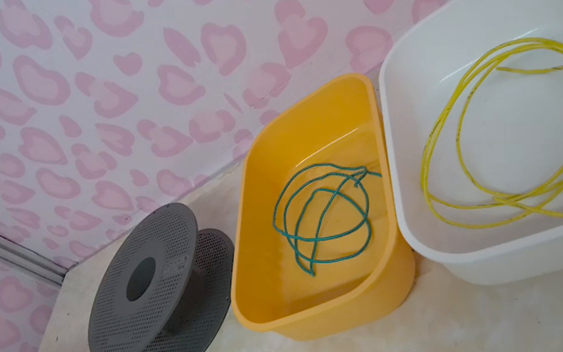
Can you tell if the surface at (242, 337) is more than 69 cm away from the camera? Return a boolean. false
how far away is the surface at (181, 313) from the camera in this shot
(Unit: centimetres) Its depth is about 50.1 cm.
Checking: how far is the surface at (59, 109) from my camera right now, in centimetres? Depth: 62.3 cm.
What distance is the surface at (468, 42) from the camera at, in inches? Roughly 15.8 in.
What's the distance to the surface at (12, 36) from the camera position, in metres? Somewhere near 0.552 m.
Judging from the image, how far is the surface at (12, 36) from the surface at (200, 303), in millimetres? It's about 399 mm.
